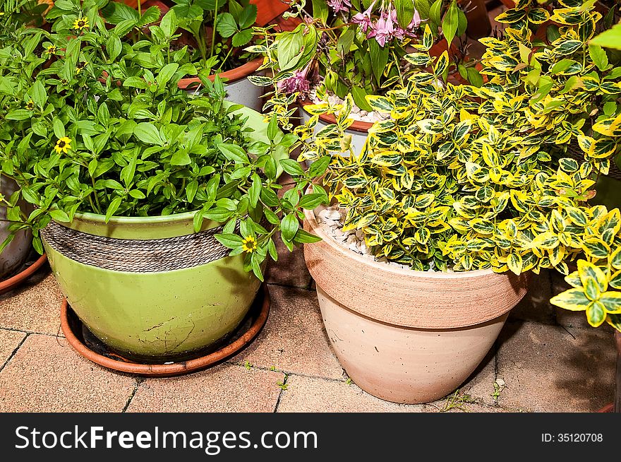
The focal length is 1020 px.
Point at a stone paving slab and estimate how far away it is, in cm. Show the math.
Pixel: (210, 391)
Edge pixels: (131, 400), (279, 387)
Span in pixels = √((279 - 131)² + (400 - 387)²) = 149 px
Actual span ≈ 20.5 cm
Distance from the camera = focal length · actual span / span in pixels = 1020 · 20.5 / 149 = 140.3 cm
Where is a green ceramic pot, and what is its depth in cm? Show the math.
Pixel: (156, 293)
Edge pixels: (67, 297), (253, 276)
Span in pixels = √((253 - 67)² + (297 - 276)²) = 187 px
Actual span ≈ 24.3 cm
Distance from the camera = focal length · actual span / span in pixels = 1020 · 24.3 / 187 = 132.5 cm
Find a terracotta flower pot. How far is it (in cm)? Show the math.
Pixel: (406, 320)
Edge pixels: (317, 292), (492, 343)
Span in pixels = √((492 - 317)² + (343 - 292)²) = 182 px
Actual span ≈ 22.8 cm
Distance from the camera = focal length · actual span / span in pixels = 1020 · 22.8 / 182 = 127.8 cm
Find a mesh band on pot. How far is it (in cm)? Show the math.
Pixel: (136, 249)
Edge pixels: (46, 242), (228, 253)
Span in pixels = √((228 - 46)² + (253 - 242)²) = 182 px
Actual span ≈ 22.8 cm
Distance from the camera = focal length · actual span / span in pixels = 1020 · 22.8 / 182 = 127.8 cm
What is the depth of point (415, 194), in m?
1.247
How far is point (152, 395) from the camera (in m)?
1.402
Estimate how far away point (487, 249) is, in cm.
122.1
